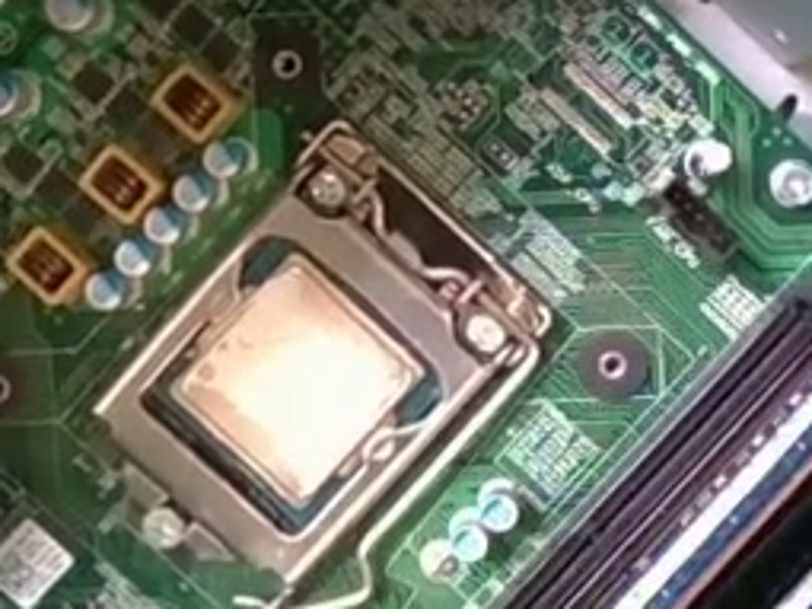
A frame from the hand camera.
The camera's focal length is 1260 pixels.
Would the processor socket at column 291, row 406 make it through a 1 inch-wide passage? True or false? false
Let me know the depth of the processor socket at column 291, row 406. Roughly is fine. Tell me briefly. The processor socket at column 291, row 406 is at a depth of 8 inches.
